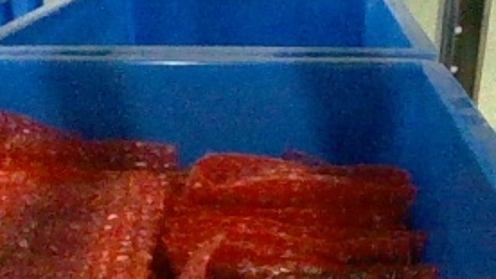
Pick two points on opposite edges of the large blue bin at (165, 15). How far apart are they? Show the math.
Real size ≈ 34.9 cm
Opposite edges: (29, 15), (412, 15)
Size in pixels = 412 - 29 = 383 px
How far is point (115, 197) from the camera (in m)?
0.41
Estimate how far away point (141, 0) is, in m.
0.95
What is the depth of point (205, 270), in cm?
36.4
